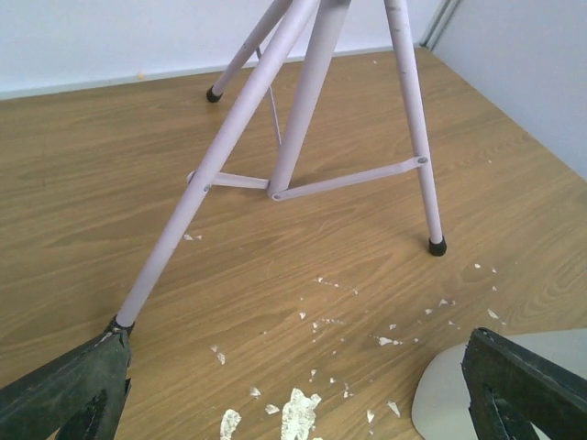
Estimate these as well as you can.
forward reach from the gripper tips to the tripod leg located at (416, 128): 8.9 inches.
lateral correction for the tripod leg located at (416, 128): Right.
